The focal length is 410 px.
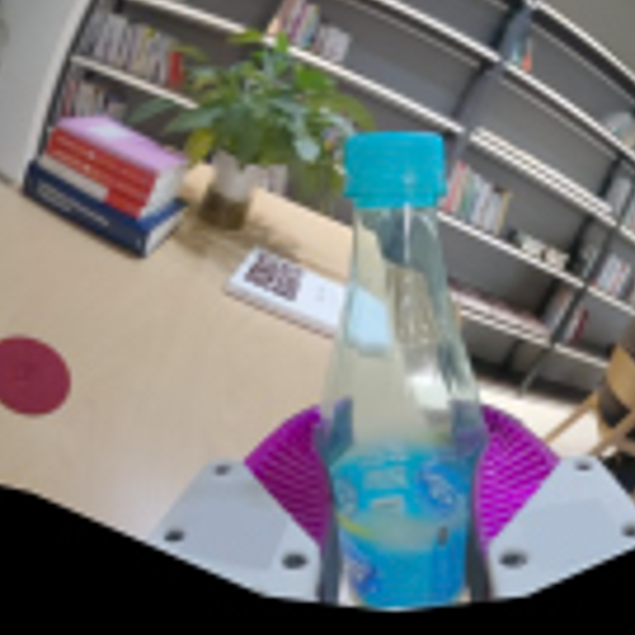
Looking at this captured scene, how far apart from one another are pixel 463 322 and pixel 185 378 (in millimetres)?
2317

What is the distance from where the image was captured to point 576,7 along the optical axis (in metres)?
1.529

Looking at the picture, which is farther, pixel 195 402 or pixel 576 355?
pixel 576 355

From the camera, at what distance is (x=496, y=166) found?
2013mm

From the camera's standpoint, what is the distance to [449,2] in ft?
5.302

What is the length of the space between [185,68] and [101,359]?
2.000m

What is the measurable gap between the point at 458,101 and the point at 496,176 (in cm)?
48.1

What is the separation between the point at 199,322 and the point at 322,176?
37.5cm

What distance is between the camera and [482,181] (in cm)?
188.4

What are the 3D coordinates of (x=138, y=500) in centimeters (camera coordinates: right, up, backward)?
(-13.2, -13.5, -24.9)

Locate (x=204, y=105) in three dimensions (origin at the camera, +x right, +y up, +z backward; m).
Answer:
(-0.208, 0.345, -0.617)

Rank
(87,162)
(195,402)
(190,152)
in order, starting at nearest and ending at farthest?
(195,402)
(87,162)
(190,152)

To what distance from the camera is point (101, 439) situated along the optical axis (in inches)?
10.85

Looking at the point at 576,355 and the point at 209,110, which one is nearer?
the point at 209,110

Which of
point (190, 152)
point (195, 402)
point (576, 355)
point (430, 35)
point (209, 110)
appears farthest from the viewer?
point (576, 355)

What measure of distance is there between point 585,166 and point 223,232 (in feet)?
7.433

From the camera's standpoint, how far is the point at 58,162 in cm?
48.0

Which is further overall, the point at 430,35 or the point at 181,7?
the point at 430,35

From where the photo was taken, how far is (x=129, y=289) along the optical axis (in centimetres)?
46.0

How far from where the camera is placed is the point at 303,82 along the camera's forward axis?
64.9cm

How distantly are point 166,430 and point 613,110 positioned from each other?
8.950ft

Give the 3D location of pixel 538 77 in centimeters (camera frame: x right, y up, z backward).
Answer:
(119.8, 130.8, -175.1)

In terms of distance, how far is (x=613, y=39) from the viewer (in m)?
1.586
